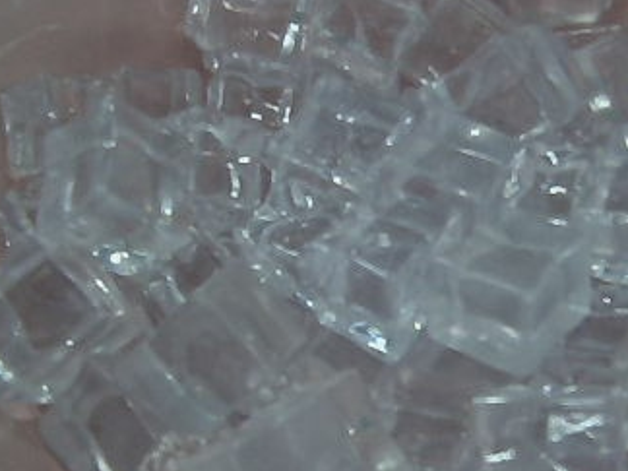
Q1. Estimate the real-world distance between the surface at <72, 0> and the surface at <210, 404>. Reply in plain English.
A1. The real-world distance between the surface at <72, 0> and the surface at <210, 404> is approximately 0.097m.

Q2. From the camera's viewpoint, is the surface at <210, 404> closer in than the surface at <72, 0>?
A2. yes

Q3. How far apart are the surface at <524, 417> and the surface at <516, 175> in real space, point to point? Reply in plain English.
A3. distance from the surface at <524, 417> to the surface at <516, 175> is roughly 0.059m

Q4. Of the surface at <524, 417> and the surface at <516, 175>, which lies nearer to the camera? Reply in plain English.
A4. Depth-wise, of the surface at <524, 417> and the surface at <516, 175>, the nearer is the surface at <524, 417>.

Q5. What's the depth of the surface at <289, 22> in this frame? Reply in plain English.
A5. The surface at <289, 22> appears at a camera distance of 0.208m.

Q6. what is distance of the surface at <419, 94> to the camera
Reply in plain English.
A6. Looking through the camera, the surface at <419, 94> is about 0.209m away.

